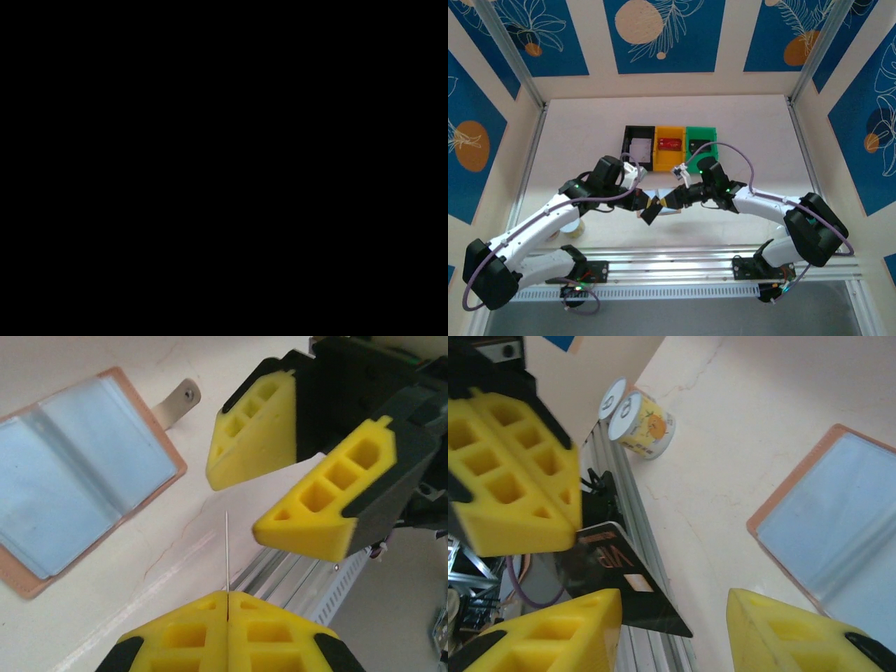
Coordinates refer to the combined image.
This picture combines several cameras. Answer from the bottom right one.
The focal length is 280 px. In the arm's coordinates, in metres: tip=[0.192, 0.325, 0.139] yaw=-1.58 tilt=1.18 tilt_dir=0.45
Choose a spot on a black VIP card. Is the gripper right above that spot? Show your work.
Black VIP card: at (630, 581)
Spot straight below the gripper: (822, 627)
Gap right in the picture ≈ -0.018 m
Gap up in the picture ≈ 0.009 m
Picture right, in the arm's axes = (cos(yaw), sin(yaw)) = (cos(-1.58), sin(-1.58)) = (-0.009, -1.000)
Picture up, in the arm's axes = (-sin(yaw), cos(yaw)) = (1.000, -0.009)
Move = gap right × picture right + gap up × picture up = -0.018 × (-0.009, -1.000) + 0.009 × (1.000, -0.009) = (0.009, 0.018) m
New position = tip + move = (0.192, 0.325) + (0.009, 0.018) = (0.201, 0.343) m
Length of the move = √(0.009² + 0.018²) = 0.02012 m
Lined up (within 0.02 m)? 0.02012 ≥ 0.02, so no
